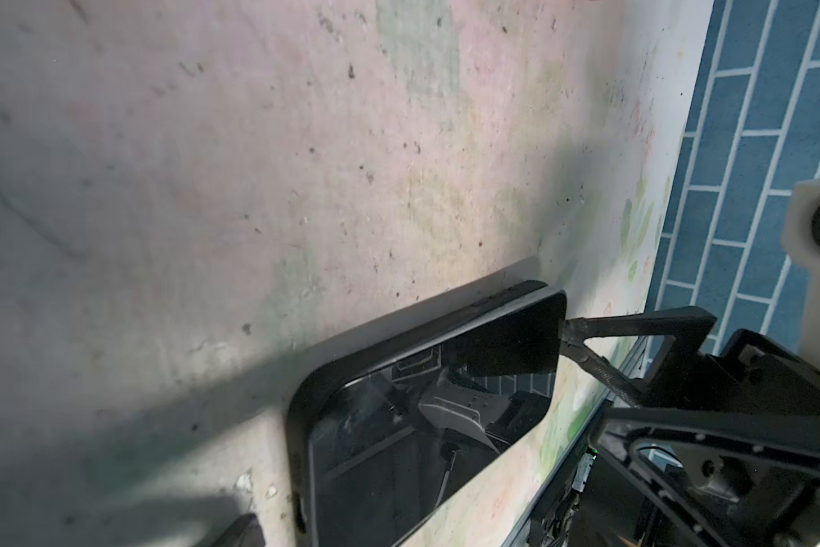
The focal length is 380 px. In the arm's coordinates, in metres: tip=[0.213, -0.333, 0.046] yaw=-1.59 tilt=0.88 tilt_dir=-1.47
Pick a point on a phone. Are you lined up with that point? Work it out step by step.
Phone: at (411, 412)
Going straight down, the gripper lands at: (342, 477)
Gap right in the image: about 0.028 m
Gap up in the image: about 0.007 m
Image right, in the arm's axes = (cos(yaw), sin(yaw)) = (cos(-1.59), sin(-1.59)) = (-0.019, -1.000)
Image up, in the arm's axes = (-sin(yaw), cos(yaw)) = (1.000, -0.019)
Move = gap right * image right + gap up * image up = 0.028 * (-0.019, -1.000) + 0.007 * (1.000, -0.019) = (0.006, -0.028) m
Target = tip + move = (0.213, -0.333) + (0.006, -0.028) = (0.219, -0.361) m
Length of the move = sqrt(0.006^2 + (-0.028)^2) = 0.029 m
Lined up (within 0.02 m)? 0.029 >= 0.02, so no
